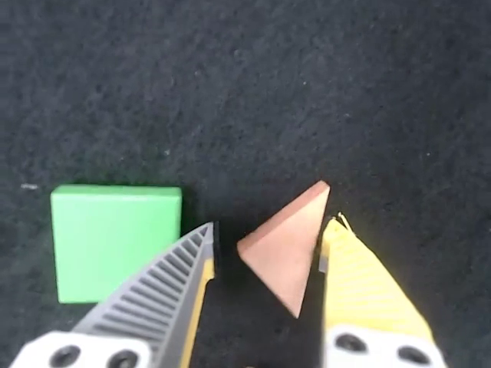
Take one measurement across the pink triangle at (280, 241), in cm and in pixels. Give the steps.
Actual span ~ 2.2 cm
Opposite edges: (249, 234), (313, 250)
Span in the image = sqrt((313 - 249)**2 + (250 - 234)**2) = 66 px
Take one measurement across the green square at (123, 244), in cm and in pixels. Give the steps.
Actual span ~ 3.5 cm
Opposite edges: (54, 244), (171, 244)
Span in the image = 171 - 54 = 117 px
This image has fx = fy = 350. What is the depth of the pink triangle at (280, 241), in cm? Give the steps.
Distance = focal length * actual span / span in the image = 350 * 2.2 / 66 = 11.7 cm
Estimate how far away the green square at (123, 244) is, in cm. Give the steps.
Distance = focal length * actual span / span in the image = 350 * 3.5 / 117 = 10.5 cm
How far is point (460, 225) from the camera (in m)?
0.126
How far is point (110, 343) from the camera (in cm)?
7.1
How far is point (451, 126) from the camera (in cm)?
11.4
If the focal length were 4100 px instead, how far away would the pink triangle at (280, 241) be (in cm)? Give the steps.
Distance = focal length * actual span / span in the image = 4100 * 2.2 / 66 = 136.7 cm
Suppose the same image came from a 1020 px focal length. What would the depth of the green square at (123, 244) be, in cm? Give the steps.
Distance = focal length * actual span / span in the image = 1020 * 3.5 / 117 = 30.5 cm
